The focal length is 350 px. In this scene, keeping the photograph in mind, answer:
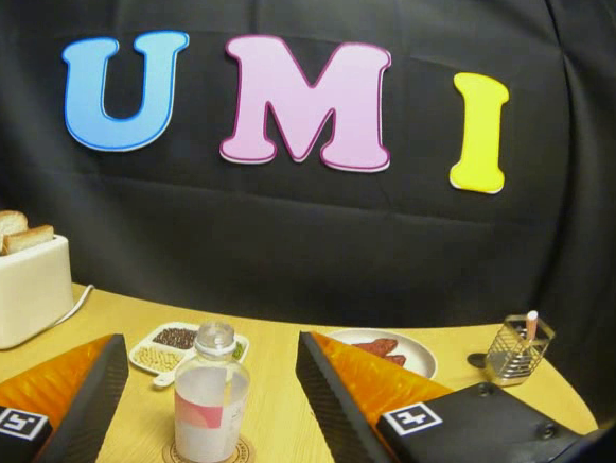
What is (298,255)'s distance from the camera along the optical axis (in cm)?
71.1

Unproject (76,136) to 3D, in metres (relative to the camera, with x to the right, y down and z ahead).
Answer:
(-0.510, -0.241, 0.626)

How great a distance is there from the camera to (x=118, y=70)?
1.971 ft

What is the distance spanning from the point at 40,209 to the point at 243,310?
0.565 m

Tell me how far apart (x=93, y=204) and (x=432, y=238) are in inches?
29.60

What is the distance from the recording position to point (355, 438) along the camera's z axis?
82 millimetres

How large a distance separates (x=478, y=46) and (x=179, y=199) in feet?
2.669

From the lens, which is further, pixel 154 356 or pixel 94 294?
pixel 94 294

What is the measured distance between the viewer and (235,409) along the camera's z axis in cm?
22.8

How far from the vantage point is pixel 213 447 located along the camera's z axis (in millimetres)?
236

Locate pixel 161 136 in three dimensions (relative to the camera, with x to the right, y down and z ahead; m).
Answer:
(-0.295, -0.224, 0.642)

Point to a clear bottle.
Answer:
[211,395]

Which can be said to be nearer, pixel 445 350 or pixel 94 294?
pixel 445 350

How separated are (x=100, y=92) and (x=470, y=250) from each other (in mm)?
925

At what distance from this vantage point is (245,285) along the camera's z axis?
72.0 cm

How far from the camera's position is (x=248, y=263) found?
0.709 m

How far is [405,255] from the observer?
726mm

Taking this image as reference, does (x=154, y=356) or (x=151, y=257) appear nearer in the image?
(x=154, y=356)
